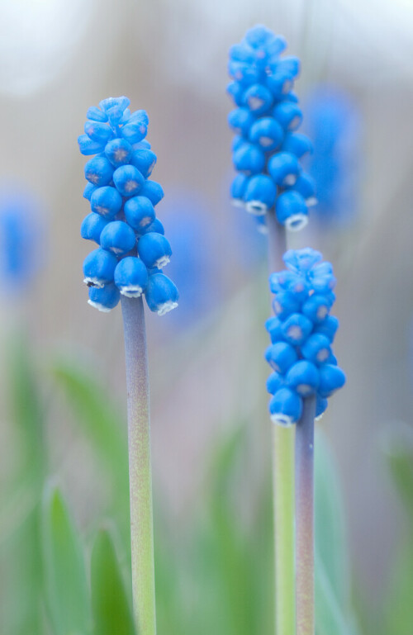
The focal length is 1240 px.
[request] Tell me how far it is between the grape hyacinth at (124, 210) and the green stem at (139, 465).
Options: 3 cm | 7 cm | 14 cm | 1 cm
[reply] 3 cm
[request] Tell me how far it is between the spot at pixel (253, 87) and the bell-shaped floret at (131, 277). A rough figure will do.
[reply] 5 cm
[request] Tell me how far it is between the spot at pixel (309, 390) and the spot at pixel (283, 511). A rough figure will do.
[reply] 3 cm
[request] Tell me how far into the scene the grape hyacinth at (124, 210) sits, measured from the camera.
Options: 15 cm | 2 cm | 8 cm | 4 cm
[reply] 15 cm
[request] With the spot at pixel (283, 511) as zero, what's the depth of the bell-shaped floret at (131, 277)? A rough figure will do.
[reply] -4 cm
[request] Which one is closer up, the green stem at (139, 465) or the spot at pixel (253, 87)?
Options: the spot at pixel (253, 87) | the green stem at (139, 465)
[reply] the green stem at (139, 465)
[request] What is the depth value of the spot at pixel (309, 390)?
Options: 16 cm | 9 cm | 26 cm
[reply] 16 cm
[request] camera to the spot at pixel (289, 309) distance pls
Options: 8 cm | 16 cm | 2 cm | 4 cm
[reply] 16 cm
